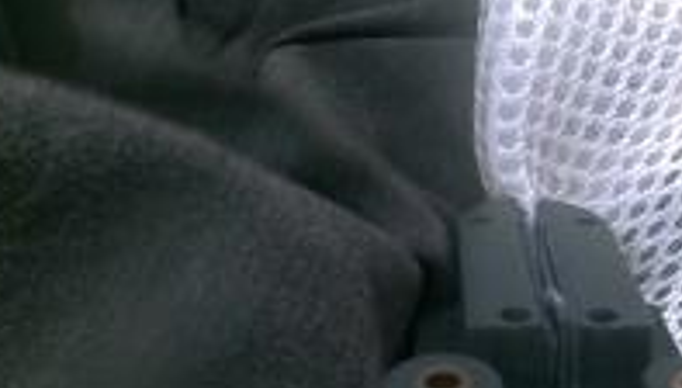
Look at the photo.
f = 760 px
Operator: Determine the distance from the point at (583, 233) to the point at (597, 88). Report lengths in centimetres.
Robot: Just about 3.3 cm.
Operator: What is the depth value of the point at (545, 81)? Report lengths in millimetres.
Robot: Estimated at 114 mm.
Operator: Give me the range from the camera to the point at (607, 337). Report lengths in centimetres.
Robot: Roughly 7.5 cm from the viewpoint.
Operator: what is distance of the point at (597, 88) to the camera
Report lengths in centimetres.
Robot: About 11.5 cm.
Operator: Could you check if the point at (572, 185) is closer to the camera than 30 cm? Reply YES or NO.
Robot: YES.
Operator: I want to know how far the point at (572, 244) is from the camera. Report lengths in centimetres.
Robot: Roughly 8.9 cm from the viewpoint.
